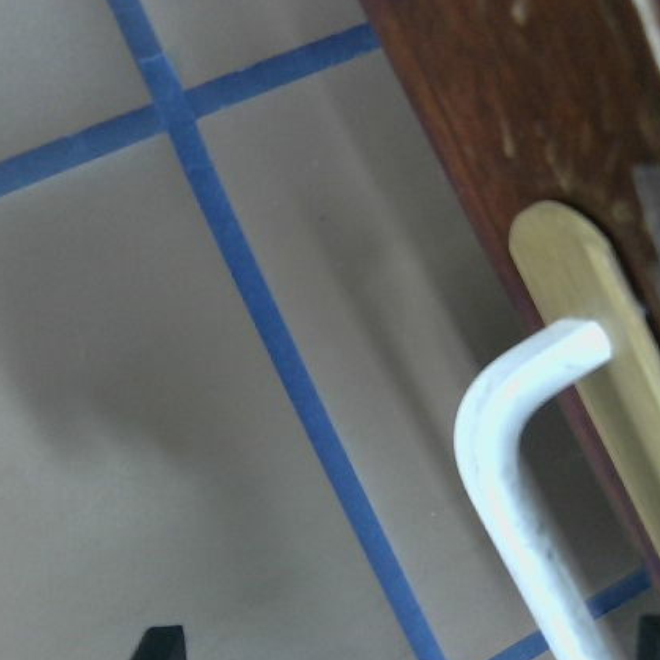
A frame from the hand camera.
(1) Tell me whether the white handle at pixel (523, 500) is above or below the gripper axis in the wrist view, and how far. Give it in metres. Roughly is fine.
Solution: up: 0.04 m
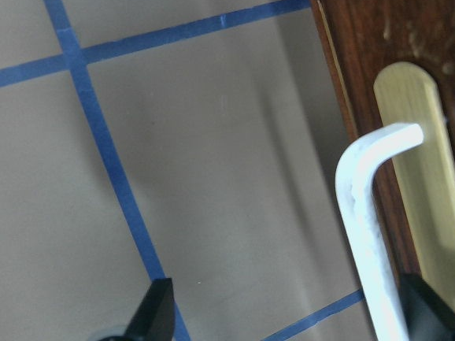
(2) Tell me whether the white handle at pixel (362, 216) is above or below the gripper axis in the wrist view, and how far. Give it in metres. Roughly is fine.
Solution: up: 0.04 m
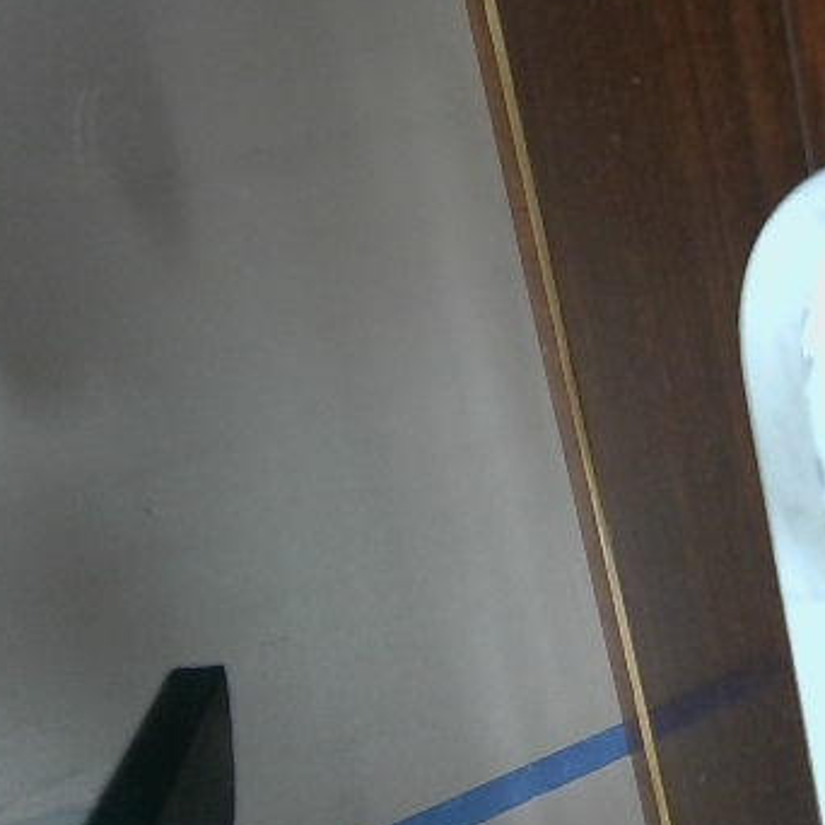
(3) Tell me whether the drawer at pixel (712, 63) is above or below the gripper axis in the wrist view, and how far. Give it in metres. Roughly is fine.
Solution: up: 0.09 m
